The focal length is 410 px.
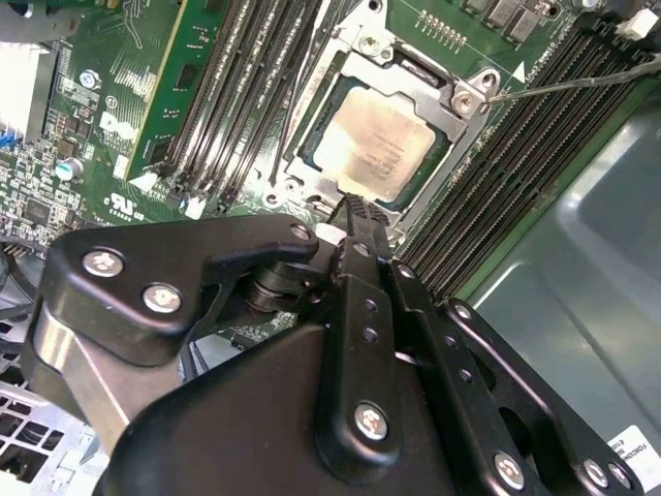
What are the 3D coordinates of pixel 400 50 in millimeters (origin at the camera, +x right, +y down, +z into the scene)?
(29, -79, 164)

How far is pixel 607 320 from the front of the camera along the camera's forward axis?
146 millimetres

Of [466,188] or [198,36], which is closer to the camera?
[198,36]

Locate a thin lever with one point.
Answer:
[574,87]

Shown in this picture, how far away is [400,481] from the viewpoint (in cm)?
6.3

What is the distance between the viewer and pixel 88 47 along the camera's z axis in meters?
0.169

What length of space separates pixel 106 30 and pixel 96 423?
0.164m

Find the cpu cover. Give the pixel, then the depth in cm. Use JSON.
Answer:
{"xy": [413, 78], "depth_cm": 16.6}

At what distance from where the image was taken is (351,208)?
0.155 m

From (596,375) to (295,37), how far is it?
168 millimetres

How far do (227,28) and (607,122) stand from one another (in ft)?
0.543

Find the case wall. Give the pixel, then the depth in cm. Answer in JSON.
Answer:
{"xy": [578, 269], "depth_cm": 16.8}

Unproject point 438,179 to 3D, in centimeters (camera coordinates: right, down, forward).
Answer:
(5.1, -3.1, 19.1)

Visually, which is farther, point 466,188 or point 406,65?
point 466,188

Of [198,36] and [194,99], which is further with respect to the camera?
[194,99]

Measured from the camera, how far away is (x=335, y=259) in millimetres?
120

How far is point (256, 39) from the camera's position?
0.163 metres

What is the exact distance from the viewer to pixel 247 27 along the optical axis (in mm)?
161

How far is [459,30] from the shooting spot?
0.162 metres

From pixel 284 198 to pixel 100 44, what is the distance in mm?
100
